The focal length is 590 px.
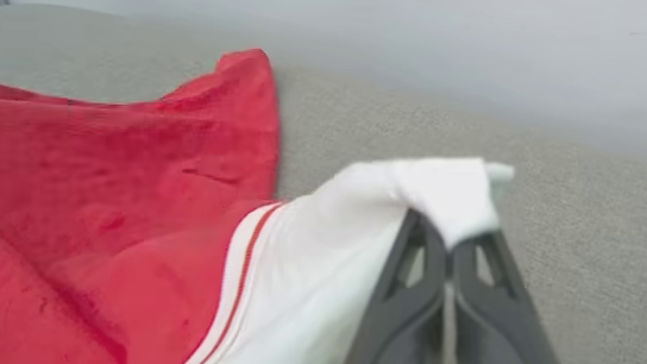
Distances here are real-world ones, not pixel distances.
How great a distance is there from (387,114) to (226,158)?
13.2 centimetres

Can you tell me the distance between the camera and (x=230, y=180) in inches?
16.54

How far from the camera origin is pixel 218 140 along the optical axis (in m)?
0.45

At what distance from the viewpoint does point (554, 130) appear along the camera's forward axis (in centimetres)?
62.9

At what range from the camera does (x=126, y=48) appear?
625mm

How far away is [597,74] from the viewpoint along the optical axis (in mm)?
552

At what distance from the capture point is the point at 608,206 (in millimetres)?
364

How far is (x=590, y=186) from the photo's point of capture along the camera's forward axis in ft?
1.25

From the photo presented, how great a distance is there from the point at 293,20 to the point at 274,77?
9.53 inches

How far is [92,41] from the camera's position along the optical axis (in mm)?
646

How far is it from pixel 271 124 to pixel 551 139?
0.718 ft

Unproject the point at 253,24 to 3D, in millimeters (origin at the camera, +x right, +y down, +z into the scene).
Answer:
(-90, -211, 805)

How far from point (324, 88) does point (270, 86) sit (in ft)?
0.15

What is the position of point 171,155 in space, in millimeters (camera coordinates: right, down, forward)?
(-105, -19, 442)

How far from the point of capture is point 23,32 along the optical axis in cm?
68.4

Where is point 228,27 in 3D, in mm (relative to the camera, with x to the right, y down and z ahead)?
(-128, -214, 843)
